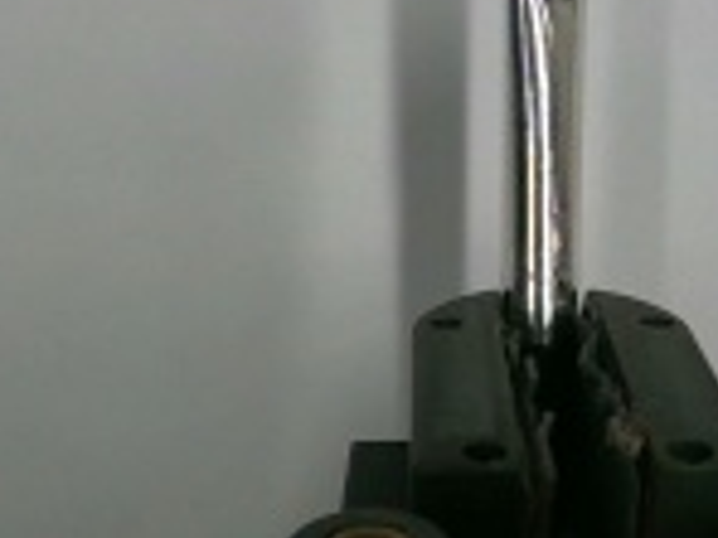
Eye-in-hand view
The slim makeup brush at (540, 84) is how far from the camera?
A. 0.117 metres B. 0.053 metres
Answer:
A
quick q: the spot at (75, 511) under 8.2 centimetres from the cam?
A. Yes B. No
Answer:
B
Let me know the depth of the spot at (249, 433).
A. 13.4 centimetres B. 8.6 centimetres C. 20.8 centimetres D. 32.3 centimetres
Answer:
A
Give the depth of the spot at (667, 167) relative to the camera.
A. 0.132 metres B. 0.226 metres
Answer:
A
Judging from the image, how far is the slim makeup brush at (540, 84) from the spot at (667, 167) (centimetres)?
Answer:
2.5 centimetres
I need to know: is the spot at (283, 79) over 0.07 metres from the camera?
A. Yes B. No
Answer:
A
